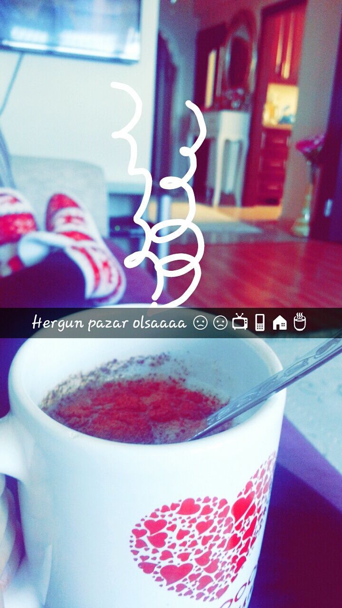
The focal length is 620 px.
the red and white slipper at pixel (77, 249) range from camera (millimeters): 1042
